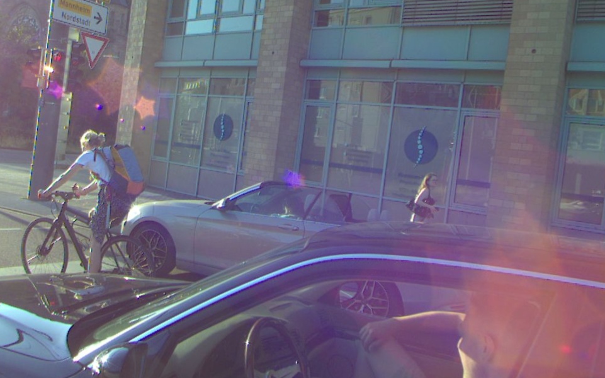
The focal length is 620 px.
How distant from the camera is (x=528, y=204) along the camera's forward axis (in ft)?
38.7

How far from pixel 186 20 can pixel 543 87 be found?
9932mm

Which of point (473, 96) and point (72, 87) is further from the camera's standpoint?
point (72, 87)

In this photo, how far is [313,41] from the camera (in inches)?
586

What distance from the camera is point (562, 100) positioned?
12057mm

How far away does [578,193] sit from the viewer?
1222cm

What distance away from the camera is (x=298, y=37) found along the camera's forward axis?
1453 centimetres

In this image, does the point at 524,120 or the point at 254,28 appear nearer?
the point at 524,120

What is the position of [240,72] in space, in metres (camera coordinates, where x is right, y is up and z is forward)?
(-1.62, 2.93, 16.13)

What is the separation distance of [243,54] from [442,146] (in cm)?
571

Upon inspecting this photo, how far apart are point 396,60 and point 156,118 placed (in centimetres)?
778

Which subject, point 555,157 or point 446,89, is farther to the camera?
point 446,89

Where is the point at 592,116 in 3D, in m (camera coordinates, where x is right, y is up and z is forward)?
(6.14, 1.54, 14.80)

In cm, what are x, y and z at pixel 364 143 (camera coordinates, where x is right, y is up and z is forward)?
(132, 96, 1414)

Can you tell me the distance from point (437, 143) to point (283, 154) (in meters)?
3.41

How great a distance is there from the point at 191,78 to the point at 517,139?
29.6 feet

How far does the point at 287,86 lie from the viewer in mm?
14479

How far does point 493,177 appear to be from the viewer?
1261 cm

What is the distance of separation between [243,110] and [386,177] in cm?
426

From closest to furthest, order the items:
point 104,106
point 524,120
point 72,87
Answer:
point 524,120 → point 72,87 → point 104,106

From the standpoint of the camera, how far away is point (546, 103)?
11672mm

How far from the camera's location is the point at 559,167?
12.3 meters

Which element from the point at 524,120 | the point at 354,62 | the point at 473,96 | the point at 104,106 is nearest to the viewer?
the point at 524,120
